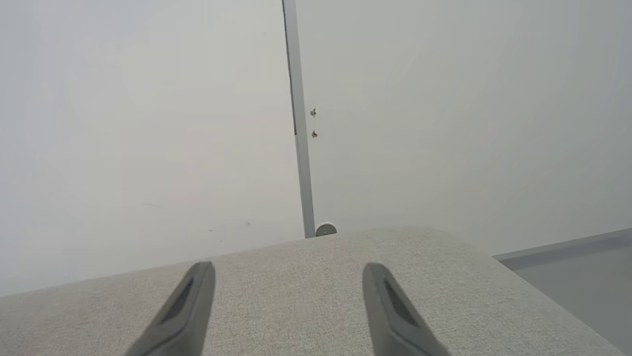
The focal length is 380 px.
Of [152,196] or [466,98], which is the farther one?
[466,98]

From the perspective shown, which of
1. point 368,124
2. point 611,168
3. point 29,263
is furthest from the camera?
point 611,168

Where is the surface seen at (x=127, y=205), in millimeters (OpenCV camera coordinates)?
(-294, 44, 571)

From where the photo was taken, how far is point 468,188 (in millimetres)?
818

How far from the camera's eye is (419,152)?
2.493ft

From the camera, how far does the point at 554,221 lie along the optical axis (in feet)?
3.00

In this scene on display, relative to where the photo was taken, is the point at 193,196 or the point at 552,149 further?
the point at 552,149

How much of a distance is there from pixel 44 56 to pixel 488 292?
598 millimetres

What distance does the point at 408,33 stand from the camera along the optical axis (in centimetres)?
68.1

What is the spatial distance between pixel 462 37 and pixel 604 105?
1.245ft

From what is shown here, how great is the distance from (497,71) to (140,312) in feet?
2.38

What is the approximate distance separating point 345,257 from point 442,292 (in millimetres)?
112

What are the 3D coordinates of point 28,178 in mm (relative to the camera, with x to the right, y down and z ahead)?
(-418, -1, 517)

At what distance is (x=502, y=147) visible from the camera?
2.660ft

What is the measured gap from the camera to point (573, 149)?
0.86 m

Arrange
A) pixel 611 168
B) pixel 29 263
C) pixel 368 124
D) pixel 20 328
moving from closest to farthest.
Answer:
pixel 20 328 → pixel 29 263 → pixel 368 124 → pixel 611 168

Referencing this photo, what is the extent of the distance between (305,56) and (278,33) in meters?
0.09

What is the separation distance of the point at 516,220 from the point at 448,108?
1.084ft

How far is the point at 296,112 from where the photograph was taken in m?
0.62

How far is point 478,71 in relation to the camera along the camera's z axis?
0.74 m

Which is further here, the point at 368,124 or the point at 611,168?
the point at 611,168

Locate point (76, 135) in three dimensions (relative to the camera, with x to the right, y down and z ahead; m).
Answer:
(-0.343, -0.061, 0.522)

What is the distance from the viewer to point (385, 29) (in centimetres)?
66.7
